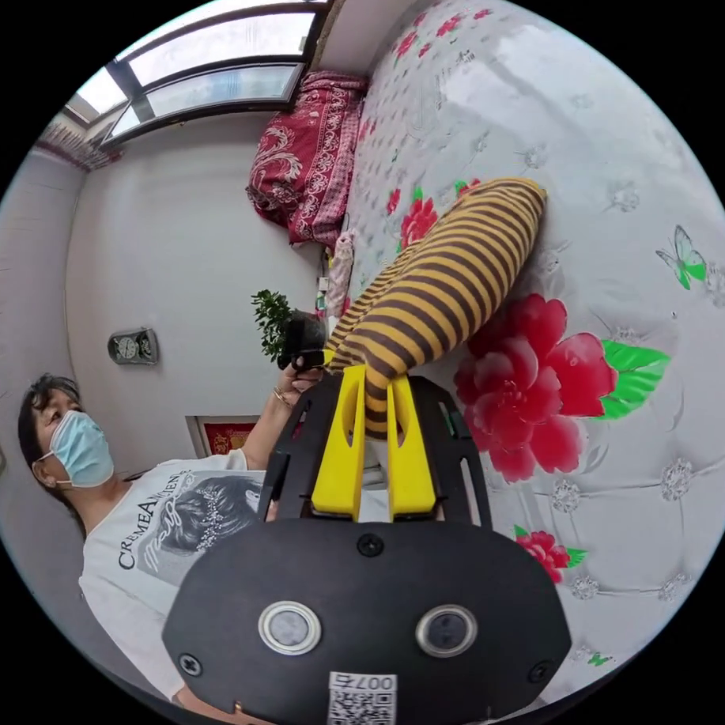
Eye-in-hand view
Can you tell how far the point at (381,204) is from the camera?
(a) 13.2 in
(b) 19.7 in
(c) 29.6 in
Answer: (b)
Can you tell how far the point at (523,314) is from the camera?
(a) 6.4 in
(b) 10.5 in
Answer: (a)
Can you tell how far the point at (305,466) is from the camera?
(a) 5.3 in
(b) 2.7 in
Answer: (b)
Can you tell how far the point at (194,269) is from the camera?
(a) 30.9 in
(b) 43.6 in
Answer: (b)
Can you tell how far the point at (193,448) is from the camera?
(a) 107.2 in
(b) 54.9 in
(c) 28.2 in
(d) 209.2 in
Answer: (b)
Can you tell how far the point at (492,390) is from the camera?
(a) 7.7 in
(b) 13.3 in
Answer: (a)
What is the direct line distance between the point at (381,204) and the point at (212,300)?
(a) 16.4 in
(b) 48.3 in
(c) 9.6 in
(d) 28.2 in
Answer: (b)
